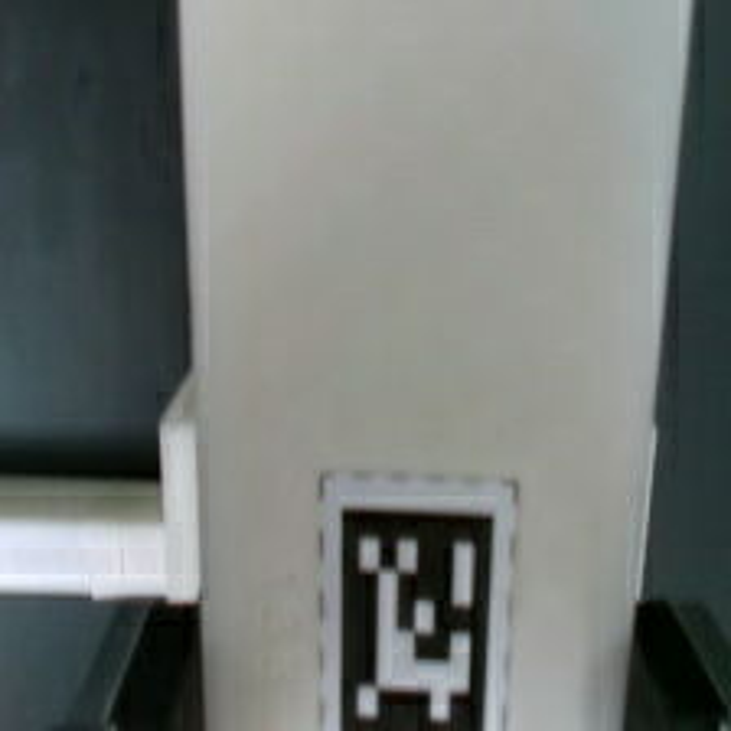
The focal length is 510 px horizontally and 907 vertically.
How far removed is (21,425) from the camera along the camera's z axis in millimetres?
260

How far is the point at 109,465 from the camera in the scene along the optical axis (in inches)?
10.42

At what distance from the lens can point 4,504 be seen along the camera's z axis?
0.820 feet

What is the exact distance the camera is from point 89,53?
0.236 metres

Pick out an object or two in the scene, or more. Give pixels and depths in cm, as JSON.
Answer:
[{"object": "white bar", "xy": [83, 540], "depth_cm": 24.0}]

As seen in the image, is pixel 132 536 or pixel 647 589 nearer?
pixel 132 536

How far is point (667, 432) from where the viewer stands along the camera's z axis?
27.3 centimetres

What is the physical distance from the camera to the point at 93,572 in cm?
24.3

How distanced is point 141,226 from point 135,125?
2.6 centimetres

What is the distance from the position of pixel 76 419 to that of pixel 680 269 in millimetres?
307

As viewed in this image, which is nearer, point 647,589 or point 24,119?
point 24,119

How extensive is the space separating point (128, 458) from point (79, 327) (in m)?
0.043

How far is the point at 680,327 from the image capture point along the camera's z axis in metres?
0.265

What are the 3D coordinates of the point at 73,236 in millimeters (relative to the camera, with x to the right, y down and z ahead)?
(-142, -33, 247)

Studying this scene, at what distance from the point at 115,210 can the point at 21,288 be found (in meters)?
0.052

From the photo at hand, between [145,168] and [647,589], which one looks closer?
[145,168]

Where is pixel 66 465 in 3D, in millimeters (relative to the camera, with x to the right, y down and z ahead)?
(-155, 30, 264)

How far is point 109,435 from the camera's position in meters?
0.262
